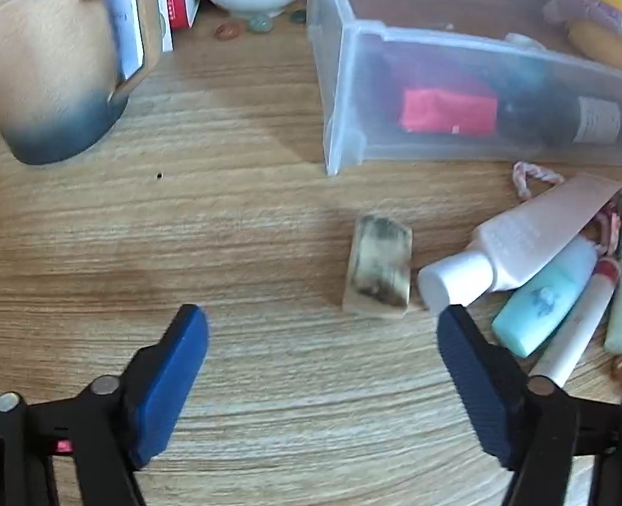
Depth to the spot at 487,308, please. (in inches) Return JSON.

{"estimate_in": 5.6}

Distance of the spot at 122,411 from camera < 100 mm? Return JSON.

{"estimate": true}

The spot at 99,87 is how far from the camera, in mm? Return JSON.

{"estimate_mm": 158}

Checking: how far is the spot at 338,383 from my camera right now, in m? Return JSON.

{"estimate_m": 0.127}

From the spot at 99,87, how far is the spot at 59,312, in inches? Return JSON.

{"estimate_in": 4.5}

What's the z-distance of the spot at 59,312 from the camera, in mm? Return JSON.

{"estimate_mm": 133}

